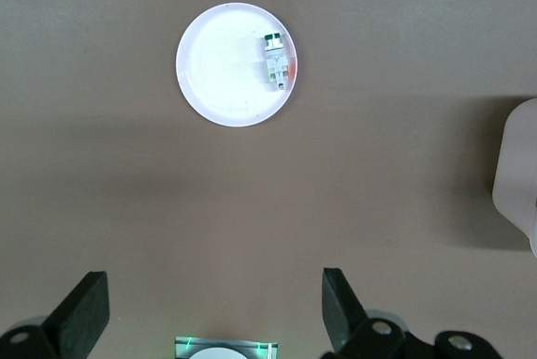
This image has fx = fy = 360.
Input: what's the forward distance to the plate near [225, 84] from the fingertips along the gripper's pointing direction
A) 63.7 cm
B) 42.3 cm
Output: B) 42.3 cm
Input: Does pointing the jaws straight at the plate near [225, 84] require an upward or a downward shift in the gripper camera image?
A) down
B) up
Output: B) up
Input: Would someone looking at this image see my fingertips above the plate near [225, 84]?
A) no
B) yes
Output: A) no
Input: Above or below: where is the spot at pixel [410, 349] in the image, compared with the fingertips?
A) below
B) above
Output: A) below
